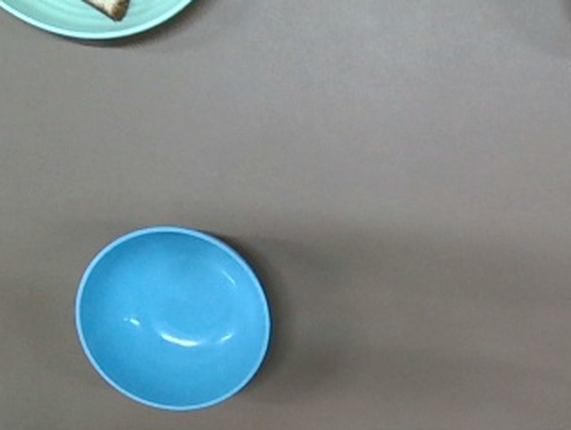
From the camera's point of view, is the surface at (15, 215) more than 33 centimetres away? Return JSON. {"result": true}
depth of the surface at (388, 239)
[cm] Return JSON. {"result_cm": 52.1}
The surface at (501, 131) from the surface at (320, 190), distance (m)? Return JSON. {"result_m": 0.141}
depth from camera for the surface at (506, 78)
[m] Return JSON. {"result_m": 0.494}
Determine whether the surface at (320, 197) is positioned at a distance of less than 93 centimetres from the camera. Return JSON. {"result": true}
